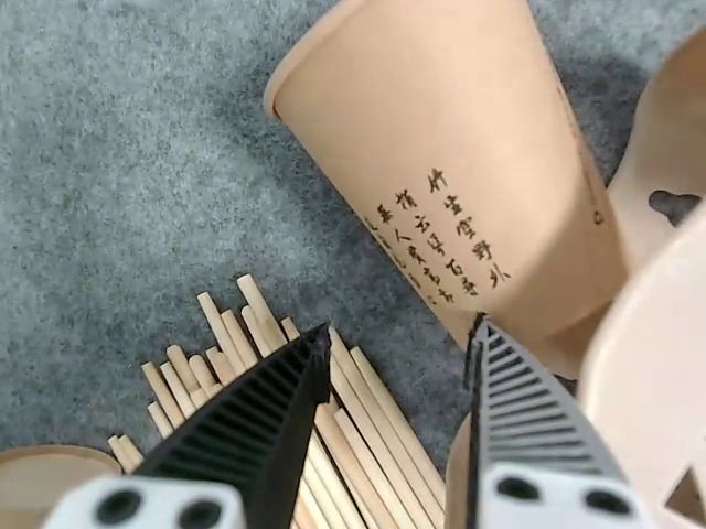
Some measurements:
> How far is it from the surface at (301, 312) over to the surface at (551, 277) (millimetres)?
About 90 mm.
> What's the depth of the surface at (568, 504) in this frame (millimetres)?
About 71 mm.
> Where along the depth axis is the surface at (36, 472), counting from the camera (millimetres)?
About 192 mm.
